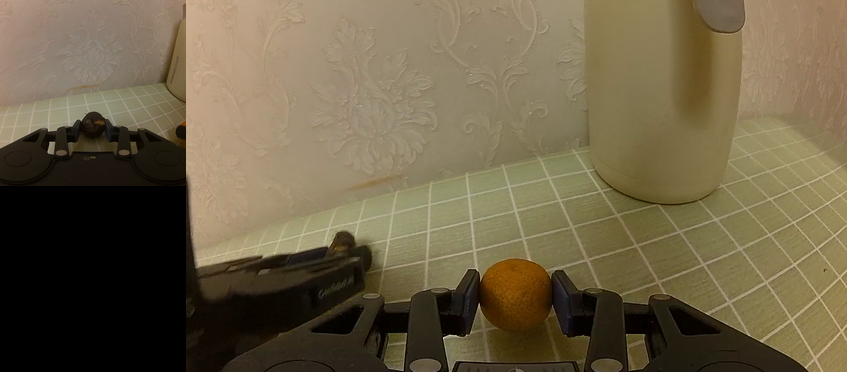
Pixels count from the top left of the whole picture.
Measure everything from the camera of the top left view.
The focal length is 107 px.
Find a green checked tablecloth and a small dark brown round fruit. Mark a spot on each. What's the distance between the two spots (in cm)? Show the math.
Green checked tablecloth: pixel (124, 103), depth ≈ 22.0 cm
Small dark brown round fruit: pixel (93, 124), depth ≈ 13.8 cm
Offset across the image ≈ 7.0 cm
Depth offset = 22.0 - 13.8 = 8.2 cm
Straight-line distance = √(offset across the image² + depth offset²) = √(7.0² + 8.2²) = 10.8 cm
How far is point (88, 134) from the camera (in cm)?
13.7
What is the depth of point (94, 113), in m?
0.153
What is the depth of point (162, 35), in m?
0.213
